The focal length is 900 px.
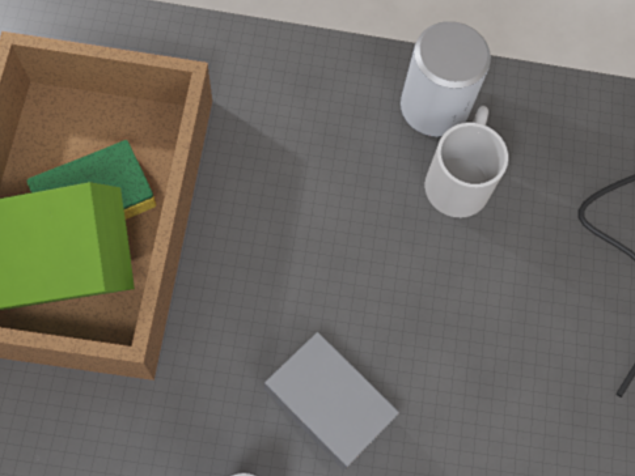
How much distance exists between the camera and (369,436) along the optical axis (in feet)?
2.62

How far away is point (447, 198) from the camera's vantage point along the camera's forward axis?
2.899 ft

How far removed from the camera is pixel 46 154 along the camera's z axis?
917 millimetres

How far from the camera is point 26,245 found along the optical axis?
79.2 centimetres

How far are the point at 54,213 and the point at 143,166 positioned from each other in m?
0.15

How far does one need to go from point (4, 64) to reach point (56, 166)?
0.11m

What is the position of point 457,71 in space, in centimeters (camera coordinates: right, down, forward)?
(13.3, -15.8, 84.9)

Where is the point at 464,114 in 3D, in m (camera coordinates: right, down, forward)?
(0.150, -0.126, 0.912)

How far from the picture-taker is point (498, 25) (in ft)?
5.72

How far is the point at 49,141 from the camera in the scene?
0.92m

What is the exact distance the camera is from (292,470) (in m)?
0.82

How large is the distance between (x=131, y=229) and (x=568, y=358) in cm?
44.8

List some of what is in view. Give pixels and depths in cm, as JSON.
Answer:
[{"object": "box", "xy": [46, 247], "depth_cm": 78.8}]

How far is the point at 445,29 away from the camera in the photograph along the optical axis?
2.837 ft
